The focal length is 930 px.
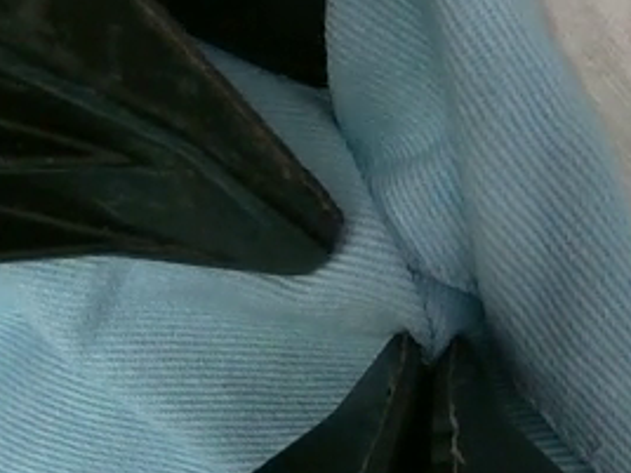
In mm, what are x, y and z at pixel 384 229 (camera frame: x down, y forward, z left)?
(-1, 142, -11)

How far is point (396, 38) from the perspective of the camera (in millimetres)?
136

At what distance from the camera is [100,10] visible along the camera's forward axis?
0.284 ft

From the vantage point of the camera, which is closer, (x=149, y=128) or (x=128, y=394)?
(x=149, y=128)

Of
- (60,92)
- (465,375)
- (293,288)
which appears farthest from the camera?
(293,288)

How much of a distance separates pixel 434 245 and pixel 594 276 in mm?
25

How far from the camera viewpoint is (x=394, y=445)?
9.9 cm

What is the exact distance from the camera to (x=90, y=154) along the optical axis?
0.343 feet

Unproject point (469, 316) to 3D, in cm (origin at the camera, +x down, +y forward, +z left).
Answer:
(1.2, 13.9, -2.4)

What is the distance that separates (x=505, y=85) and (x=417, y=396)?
0.044 m

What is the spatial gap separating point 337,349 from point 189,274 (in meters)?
0.028

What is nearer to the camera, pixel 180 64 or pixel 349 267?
pixel 180 64

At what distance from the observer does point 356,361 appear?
0.151m

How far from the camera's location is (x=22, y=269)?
0.176m

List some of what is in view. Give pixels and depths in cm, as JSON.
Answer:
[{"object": "trousers", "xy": [22, 363], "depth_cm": 18.3}]

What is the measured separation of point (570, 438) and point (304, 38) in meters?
0.072

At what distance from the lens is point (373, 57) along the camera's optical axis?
0.453ft

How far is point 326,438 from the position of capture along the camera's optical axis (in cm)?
10.0
